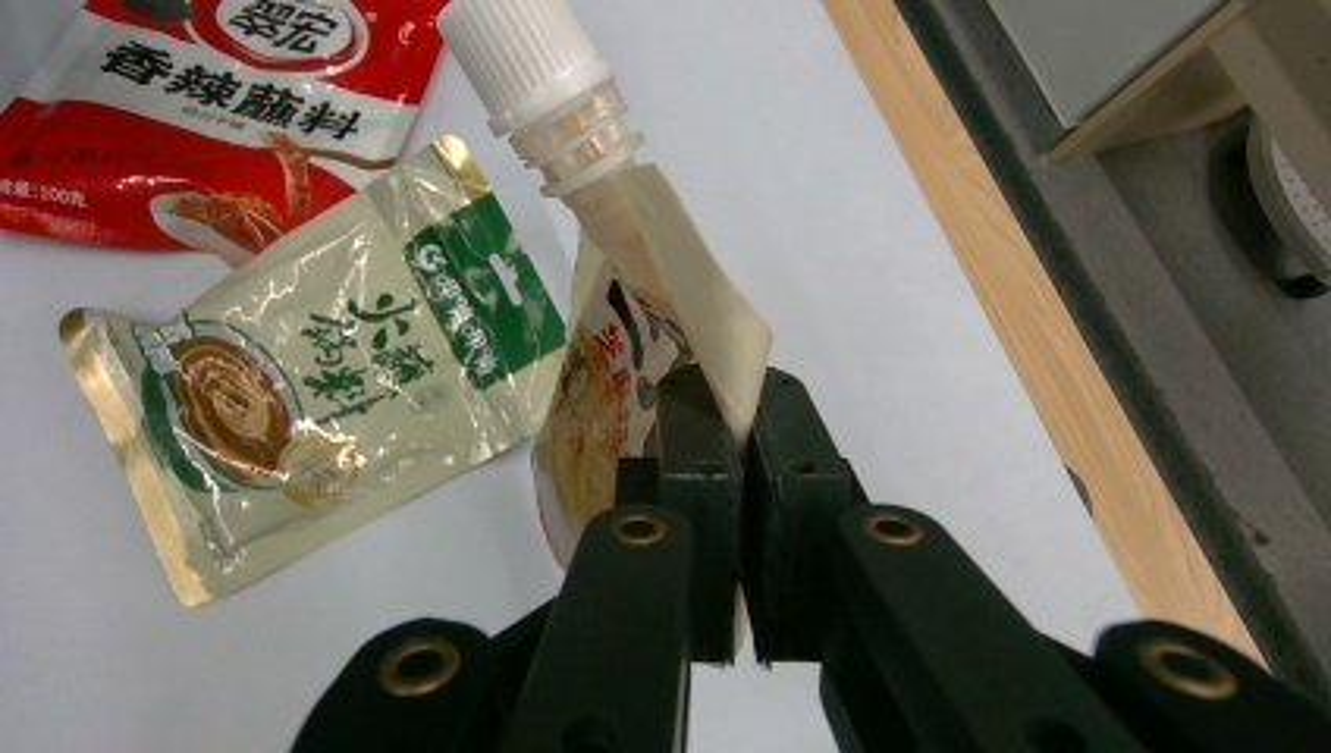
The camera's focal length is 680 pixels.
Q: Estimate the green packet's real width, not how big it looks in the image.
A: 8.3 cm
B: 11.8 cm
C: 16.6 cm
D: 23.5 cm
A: B
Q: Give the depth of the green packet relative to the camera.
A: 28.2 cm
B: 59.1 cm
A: A
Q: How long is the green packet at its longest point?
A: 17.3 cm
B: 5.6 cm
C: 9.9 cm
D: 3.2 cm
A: A
